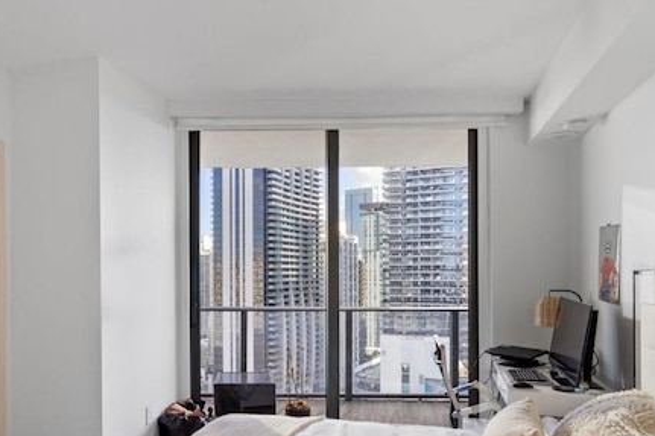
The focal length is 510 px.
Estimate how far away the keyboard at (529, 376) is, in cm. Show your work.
Endpoints: (508, 375), (544, 374)
Real size ≈ 20.7 cm
Apparent size = sqrt((544 - 508)^2 + (375 - 374)^2) = 36 px
Depth = focal length * real size / apparent size = 510 * 20.7 / 36 = 293.2 cm
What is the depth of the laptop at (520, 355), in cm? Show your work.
Endpoints: (484, 351), (541, 358)
Real size ≈ 36.6 cm
Apparent size = sqrt((541 - 484)^2 + (358 - 351)^2) = 57 px
Depth = focal length * real size / apparent size = 510 * 36.6 / 57 = 327.5 cm
